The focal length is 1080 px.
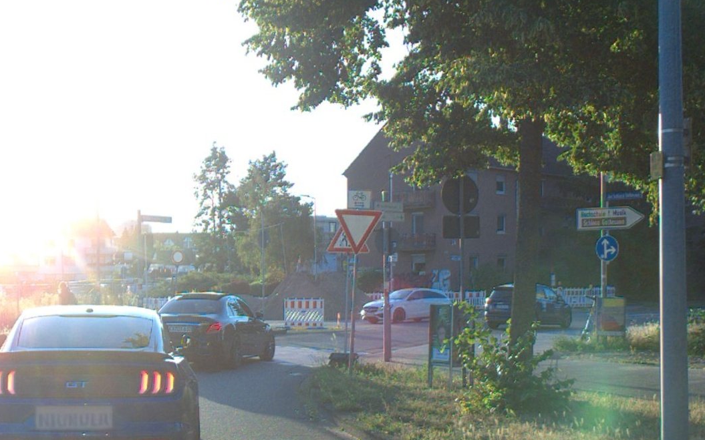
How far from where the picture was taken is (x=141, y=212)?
3014 cm

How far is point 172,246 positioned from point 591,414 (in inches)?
1400

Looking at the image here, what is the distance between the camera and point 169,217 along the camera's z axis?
30761 millimetres

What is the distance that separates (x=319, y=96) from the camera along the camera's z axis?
14.4m

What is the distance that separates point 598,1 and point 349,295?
47.8m

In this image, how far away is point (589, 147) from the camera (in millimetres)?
16312

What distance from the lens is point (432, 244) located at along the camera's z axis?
244ft

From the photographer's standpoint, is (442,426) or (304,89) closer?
(442,426)

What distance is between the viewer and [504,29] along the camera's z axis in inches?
402

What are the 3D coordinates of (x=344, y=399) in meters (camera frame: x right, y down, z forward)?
(-0.11, 2.23, 14.00)

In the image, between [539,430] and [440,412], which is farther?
[440,412]

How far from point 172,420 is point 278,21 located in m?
5.18

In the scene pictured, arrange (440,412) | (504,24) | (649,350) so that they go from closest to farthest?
(504,24), (440,412), (649,350)

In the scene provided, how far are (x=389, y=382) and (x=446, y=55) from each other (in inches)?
256

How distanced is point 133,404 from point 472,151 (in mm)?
9029

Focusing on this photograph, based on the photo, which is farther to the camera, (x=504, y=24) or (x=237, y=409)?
(x=237, y=409)

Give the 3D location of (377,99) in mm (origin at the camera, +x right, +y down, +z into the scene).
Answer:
(364, -1715, 16355)

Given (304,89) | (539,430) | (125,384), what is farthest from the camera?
(304,89)

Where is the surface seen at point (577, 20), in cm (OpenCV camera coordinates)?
(213, -180, 1050)

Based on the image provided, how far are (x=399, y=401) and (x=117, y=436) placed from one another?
672 centimetres

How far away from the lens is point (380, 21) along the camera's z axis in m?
15.5

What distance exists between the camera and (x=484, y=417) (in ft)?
40.2

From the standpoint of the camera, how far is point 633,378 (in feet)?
58.1
